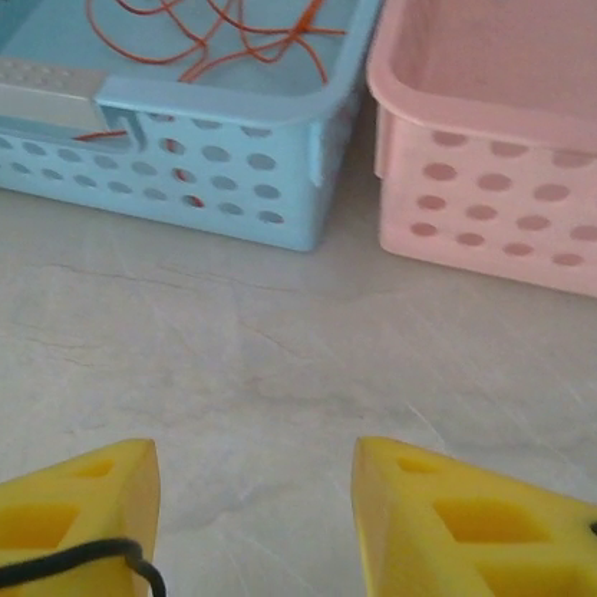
Query: Which horizontal direction does the pink basket located at 576,194 take toward the blue basket located at 231,152 in this image, right or left?
A) left B) right
Result: A)
Query: Should the gripper go down or up in the frame to widen its gap from the blue basket located at 231,152?
A) down B) up
Result: A)
